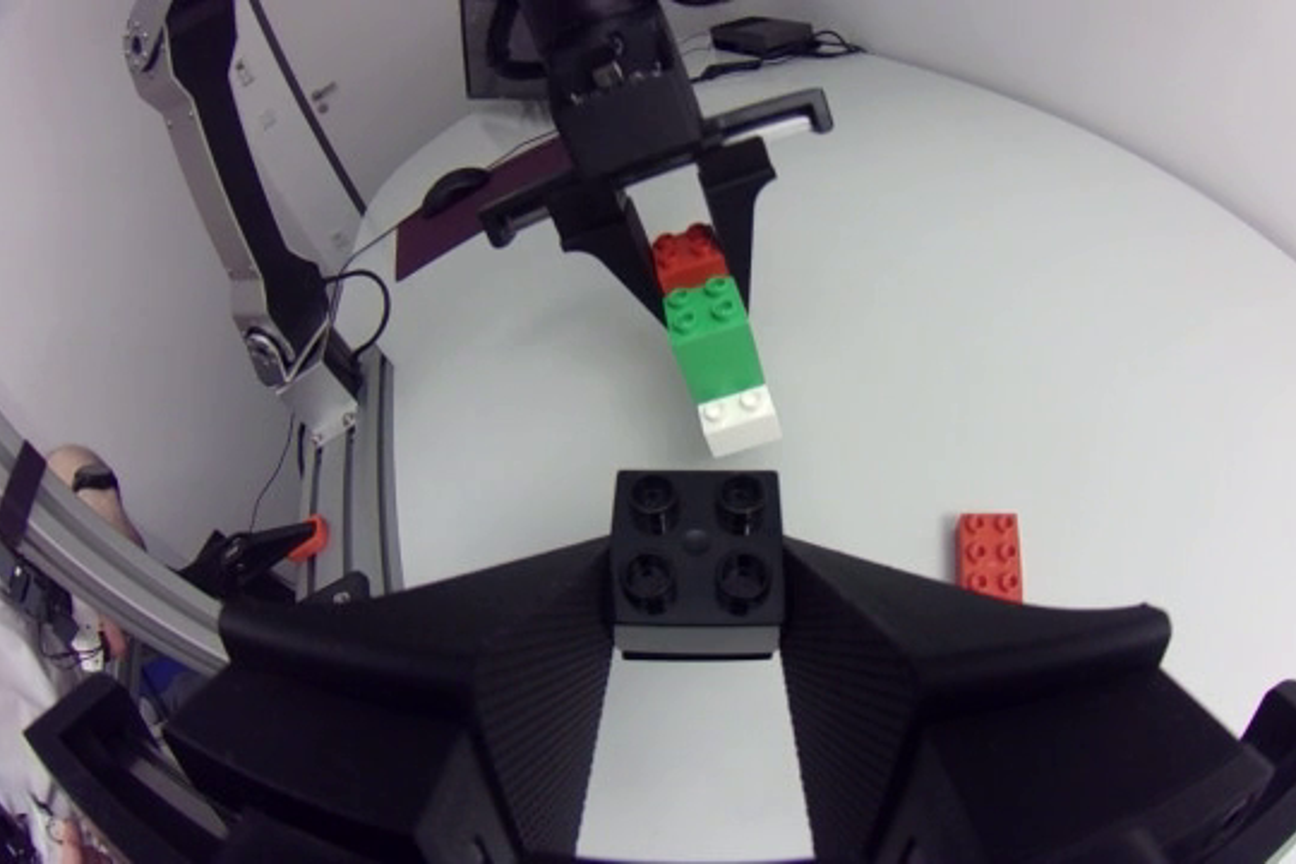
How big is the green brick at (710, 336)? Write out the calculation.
Physical size: about 4.6 cm
Edges: (696, 289), (728, 394)
Size in the image = sqrt((728 - 696)^2 + (394 - 289)^2) = 110 px
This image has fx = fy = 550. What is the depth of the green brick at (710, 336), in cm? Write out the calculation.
Distance from the camera = focal length * physical size / size in the image = 550 * 4.6 / 110 = 23.0 cm
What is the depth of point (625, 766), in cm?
22.5
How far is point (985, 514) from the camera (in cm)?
24.7
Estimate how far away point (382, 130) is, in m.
2.178
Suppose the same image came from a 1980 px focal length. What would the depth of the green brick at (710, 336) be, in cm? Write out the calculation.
Distance from the camera = focal length * physical size / size in the image = 1980 * 4.6 / 110 = 82.8 cm
